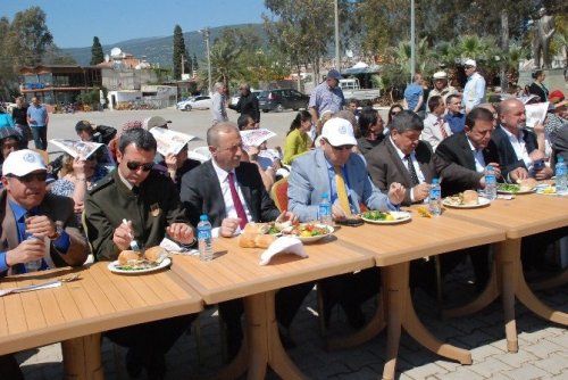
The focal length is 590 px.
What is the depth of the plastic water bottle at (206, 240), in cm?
313.9
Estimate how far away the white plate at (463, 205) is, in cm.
407.2
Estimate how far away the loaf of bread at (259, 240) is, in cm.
333.2
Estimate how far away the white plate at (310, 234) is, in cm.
330.5
